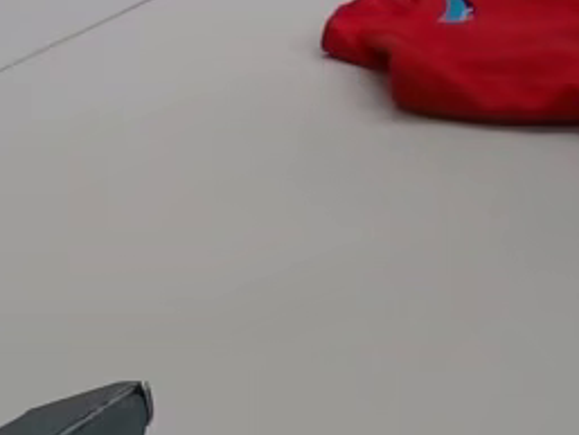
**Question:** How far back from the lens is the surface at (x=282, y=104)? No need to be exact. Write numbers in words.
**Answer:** four hundred nine millimetres

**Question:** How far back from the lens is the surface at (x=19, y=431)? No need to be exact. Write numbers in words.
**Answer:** seventy-seven millimetres

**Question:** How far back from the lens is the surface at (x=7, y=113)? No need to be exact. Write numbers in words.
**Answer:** three hundred seventy-nine millimetres

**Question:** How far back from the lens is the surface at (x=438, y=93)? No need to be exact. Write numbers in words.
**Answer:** four hundred three millimetres

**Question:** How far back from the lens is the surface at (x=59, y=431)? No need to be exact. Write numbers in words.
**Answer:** seventy-seven millimetres

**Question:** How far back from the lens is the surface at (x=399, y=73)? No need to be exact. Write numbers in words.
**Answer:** four hundred fourteen millimetres

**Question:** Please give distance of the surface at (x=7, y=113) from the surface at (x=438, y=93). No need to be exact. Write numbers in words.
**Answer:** one hundred eighty-four millimetres

